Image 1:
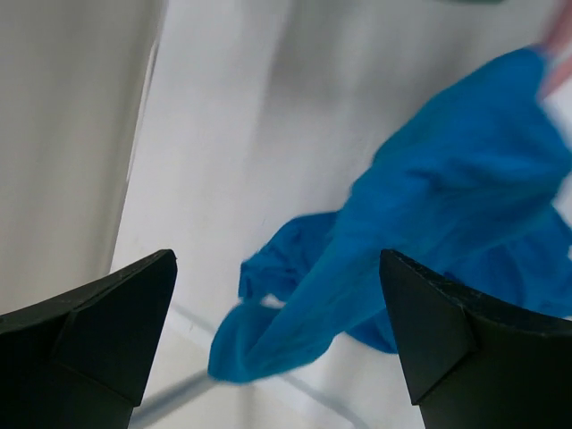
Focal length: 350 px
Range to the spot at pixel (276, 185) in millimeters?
482 mm.
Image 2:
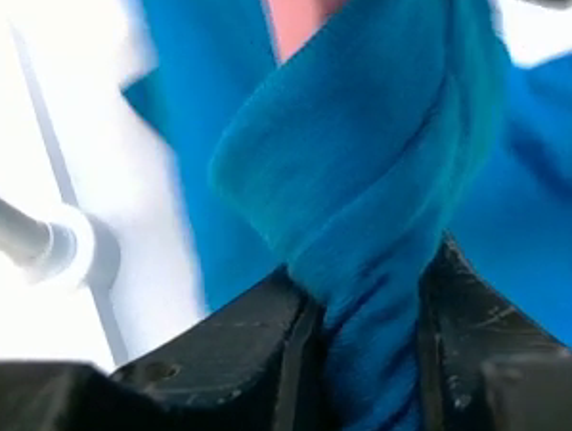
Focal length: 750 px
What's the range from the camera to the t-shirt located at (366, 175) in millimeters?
103 mm.
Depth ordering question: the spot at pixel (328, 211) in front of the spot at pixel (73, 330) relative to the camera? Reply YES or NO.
YES.
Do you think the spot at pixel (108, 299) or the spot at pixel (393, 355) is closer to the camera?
The spot at pixel (393, 355).
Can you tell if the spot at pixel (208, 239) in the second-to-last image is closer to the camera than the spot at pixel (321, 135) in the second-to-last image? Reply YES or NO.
NO.
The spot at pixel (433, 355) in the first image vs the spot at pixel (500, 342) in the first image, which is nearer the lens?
The spot at pixel (500, 342) in the first image.
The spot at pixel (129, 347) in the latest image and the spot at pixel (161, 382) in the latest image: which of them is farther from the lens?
The spot at pixel (129, 347) in the latest image.
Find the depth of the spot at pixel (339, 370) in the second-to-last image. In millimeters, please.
435 mm.
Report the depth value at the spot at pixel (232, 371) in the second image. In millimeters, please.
77 mm.
